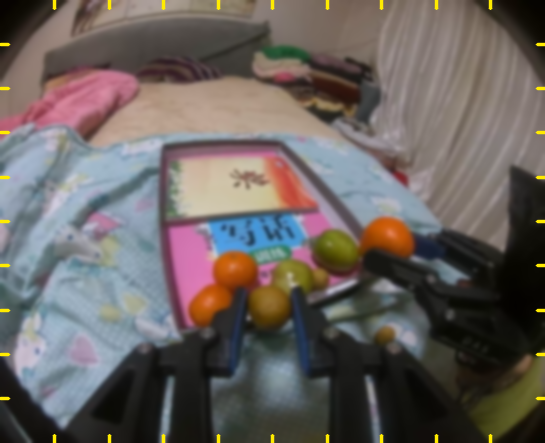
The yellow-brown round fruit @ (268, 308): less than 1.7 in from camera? no
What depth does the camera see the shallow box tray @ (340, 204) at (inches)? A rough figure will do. 11 in
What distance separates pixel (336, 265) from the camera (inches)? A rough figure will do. 8 in
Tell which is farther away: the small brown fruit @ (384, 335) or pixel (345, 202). pixel (345, 202)
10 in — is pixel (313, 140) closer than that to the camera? no
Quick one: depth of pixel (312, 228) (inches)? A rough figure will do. 11 in
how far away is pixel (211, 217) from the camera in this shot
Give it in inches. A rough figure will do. 9 in
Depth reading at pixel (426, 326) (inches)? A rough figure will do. 8 in
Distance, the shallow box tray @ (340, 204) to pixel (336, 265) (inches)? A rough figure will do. 4 in
